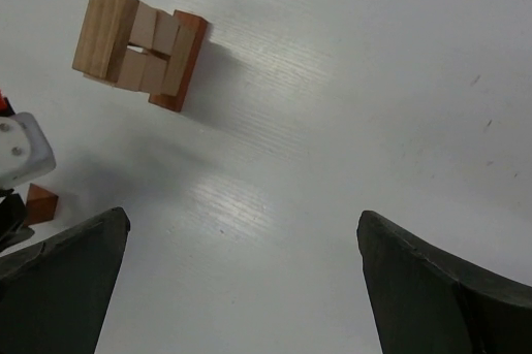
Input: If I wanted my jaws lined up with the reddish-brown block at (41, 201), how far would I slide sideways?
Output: left by 22.4 cm
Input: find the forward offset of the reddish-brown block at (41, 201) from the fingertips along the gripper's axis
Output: approx. 16.5 cm
